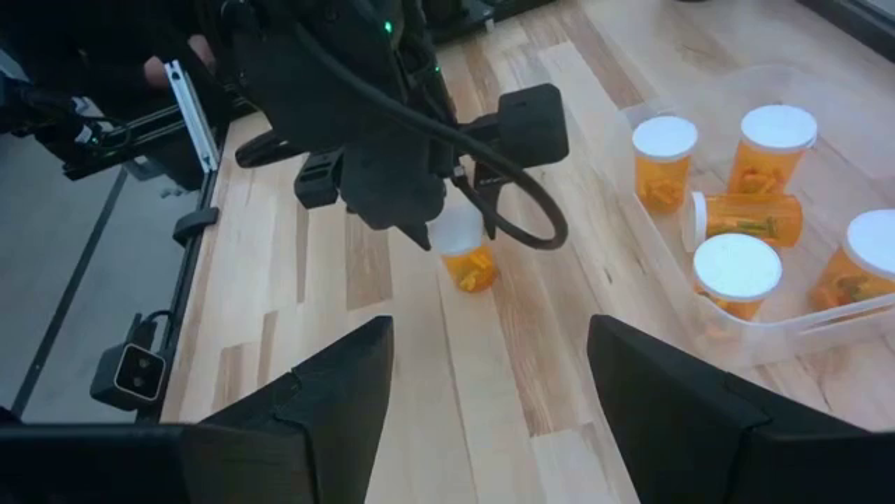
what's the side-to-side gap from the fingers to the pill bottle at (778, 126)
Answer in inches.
Around 8.6 inches right.
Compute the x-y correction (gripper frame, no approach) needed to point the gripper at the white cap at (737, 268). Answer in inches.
The gripper should go 6.2 inches right and 1.8 inches down.
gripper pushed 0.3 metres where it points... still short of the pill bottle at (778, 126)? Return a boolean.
false
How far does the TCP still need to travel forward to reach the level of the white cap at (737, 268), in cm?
Roughly 15.0 centimetres.
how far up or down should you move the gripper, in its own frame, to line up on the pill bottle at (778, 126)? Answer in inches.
It's 1.1 inches up.
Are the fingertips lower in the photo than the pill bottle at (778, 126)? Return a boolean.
True.
